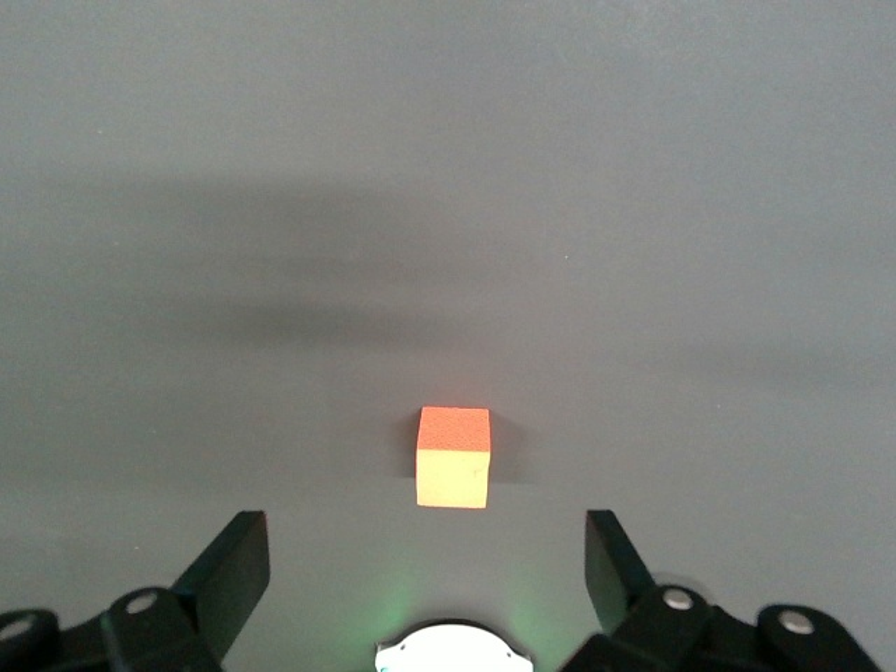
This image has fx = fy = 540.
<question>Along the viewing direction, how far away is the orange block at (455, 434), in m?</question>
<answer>That's 0.458 metres.</answer>
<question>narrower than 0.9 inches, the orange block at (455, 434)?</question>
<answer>nope</answer>
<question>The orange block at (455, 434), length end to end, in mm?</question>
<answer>around 85 millimetres</answer>
